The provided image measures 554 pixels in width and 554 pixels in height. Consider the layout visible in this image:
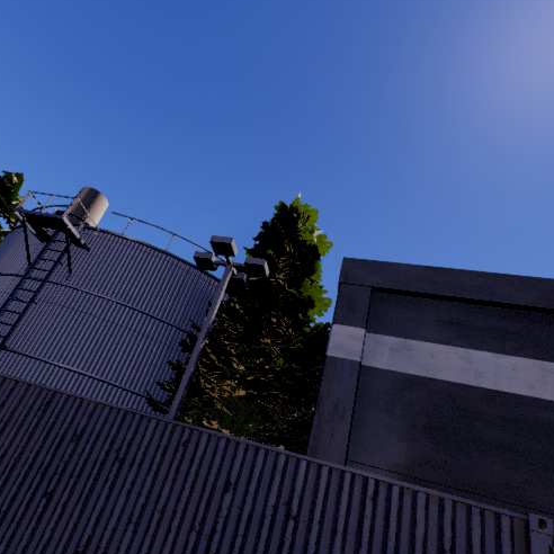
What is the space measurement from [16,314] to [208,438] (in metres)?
12.8

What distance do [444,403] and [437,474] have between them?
1714 mm

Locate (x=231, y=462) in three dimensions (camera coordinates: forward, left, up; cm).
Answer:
(458, 62, -249)

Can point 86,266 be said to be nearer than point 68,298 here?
No

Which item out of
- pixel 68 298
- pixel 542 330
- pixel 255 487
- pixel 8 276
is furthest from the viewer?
pixel 8 276

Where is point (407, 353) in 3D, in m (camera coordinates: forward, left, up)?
(10.02, -3.54, -2.15)

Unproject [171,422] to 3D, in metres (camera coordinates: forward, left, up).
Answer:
(4.97, 1.54, -2.13)

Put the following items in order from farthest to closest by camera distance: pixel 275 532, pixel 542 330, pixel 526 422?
pixel 542 330
pixel 526 422
pixel 275 532

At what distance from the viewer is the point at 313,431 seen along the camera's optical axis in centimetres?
885

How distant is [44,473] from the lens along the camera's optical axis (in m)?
4.77

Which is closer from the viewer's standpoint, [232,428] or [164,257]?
[232,428]

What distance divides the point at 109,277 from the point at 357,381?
35.8ft

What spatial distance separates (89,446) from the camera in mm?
4916

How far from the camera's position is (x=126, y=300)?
14511 millimetres

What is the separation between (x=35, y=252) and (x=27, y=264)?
0.63 meters

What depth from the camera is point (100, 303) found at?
555 inches

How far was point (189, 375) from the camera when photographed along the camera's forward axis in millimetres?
9496

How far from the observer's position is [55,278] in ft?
47.4

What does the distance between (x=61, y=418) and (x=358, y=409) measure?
22.7ft

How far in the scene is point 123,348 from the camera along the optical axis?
44.5ft

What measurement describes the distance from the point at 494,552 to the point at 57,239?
695 inches

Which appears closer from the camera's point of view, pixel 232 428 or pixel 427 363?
pixel 427 363

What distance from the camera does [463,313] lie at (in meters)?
10.5
